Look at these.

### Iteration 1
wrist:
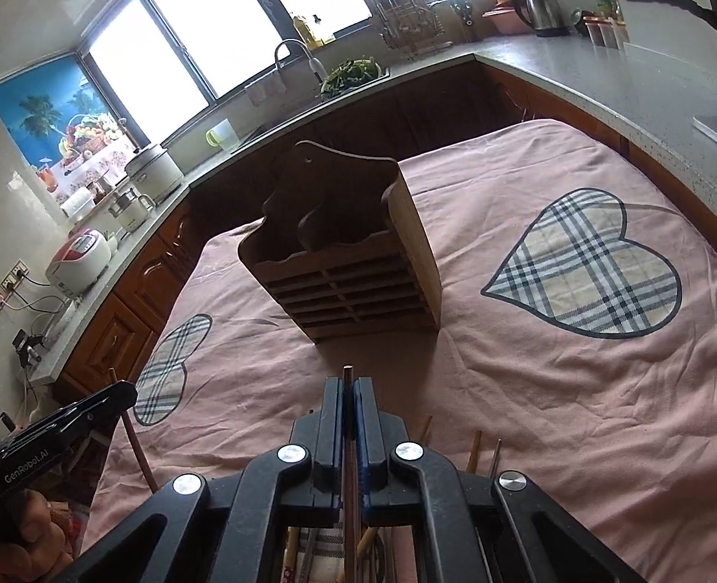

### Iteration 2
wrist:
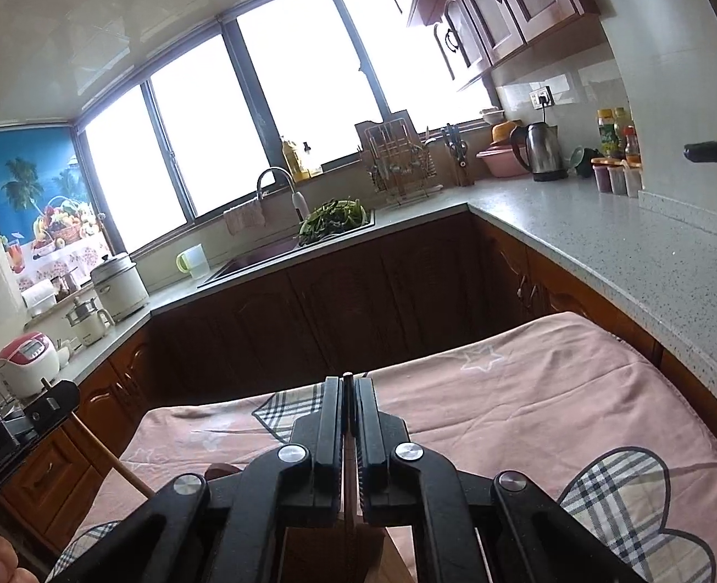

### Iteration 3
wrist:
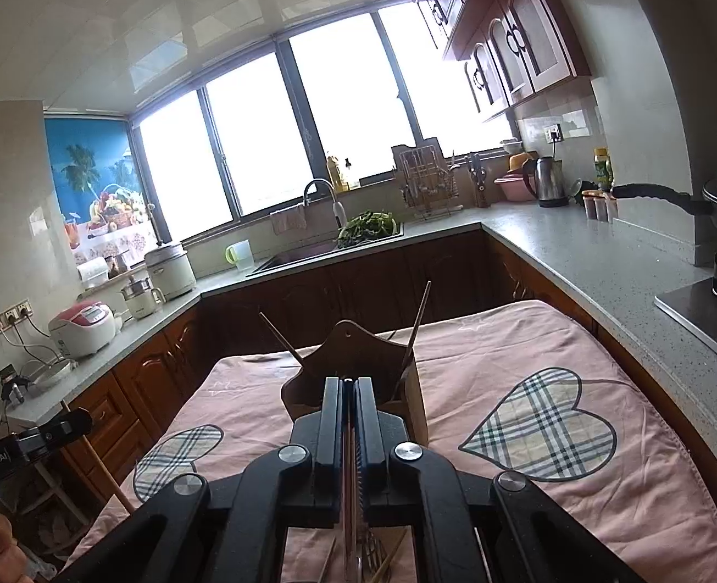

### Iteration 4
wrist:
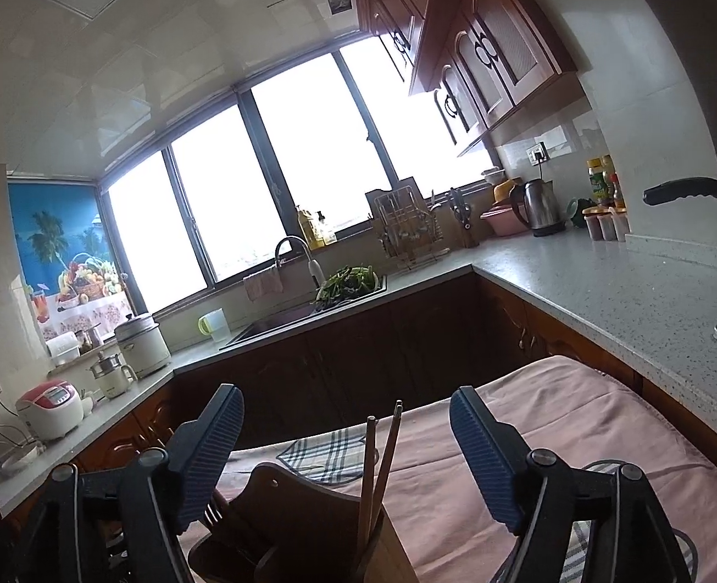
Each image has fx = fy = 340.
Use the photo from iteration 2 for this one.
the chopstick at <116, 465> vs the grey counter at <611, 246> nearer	The chopstick
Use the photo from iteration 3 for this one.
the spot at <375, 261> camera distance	58.7 inches
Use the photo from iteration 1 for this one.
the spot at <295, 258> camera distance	10.9 inches
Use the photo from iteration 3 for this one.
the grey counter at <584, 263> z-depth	25.7 inches
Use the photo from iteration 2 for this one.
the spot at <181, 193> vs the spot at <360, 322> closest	The spot at <360, 322>
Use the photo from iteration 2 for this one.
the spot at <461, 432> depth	13.3 inches
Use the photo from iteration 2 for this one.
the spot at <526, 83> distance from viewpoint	48.8 inches
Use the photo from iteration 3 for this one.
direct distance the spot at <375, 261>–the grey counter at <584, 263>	37.5 inches
